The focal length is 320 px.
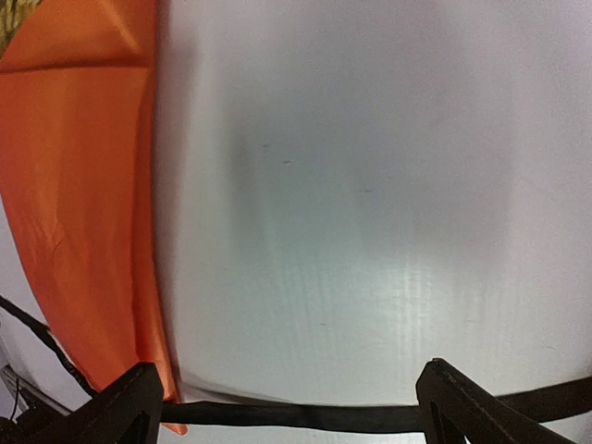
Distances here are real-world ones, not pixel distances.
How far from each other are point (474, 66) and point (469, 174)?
0.160 ft

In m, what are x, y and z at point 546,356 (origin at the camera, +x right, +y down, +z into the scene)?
(0.146, 0.076, 0.129)

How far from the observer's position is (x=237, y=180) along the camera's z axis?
0.17 meters

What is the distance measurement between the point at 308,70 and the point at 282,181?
0.182ft

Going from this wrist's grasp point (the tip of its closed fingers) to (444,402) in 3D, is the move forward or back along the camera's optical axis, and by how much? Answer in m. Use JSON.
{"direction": "back", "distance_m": 0.020}

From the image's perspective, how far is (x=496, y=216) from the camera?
4.93 inches

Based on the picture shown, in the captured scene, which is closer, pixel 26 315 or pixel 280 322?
pixel 280 322

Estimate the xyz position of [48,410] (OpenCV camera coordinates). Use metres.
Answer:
(-0.456, 0.356, 0.410)

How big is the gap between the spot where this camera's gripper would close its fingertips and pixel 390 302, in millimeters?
78

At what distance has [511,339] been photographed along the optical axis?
135mm

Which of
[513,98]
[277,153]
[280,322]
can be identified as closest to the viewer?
[513,98]

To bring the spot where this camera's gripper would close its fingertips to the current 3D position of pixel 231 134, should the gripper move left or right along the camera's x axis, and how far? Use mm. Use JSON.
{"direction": "left", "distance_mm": 32}

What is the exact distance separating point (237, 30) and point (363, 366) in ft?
0.65

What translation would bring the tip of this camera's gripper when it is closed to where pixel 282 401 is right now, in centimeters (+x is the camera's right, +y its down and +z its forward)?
(-0.7, 7.4, 10.5)

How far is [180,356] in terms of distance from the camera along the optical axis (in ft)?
0.73

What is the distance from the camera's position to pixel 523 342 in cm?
13.2

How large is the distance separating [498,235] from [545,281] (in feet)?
0.13

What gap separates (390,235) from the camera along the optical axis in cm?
14.5

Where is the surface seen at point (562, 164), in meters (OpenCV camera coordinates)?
(0.125, -0.027, 0.107)

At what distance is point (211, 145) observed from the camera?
0.16 metres

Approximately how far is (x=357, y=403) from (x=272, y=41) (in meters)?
0.21

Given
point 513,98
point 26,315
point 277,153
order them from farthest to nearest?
1. point 26,315
2. point 277,153
3. point 513,98

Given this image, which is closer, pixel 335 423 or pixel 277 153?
pixel 277 153

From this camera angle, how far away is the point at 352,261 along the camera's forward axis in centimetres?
15.5

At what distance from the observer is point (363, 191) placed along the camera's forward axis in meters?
0.14

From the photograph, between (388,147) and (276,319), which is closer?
(388,147)

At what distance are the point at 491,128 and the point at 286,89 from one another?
96 mm
